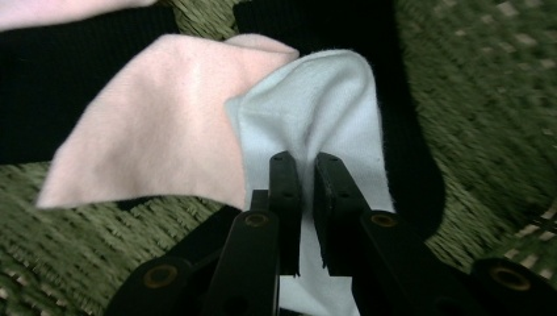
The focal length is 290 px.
Check whether the camera can see a black ribbed sock. Return JSON. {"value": true}
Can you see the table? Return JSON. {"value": false}
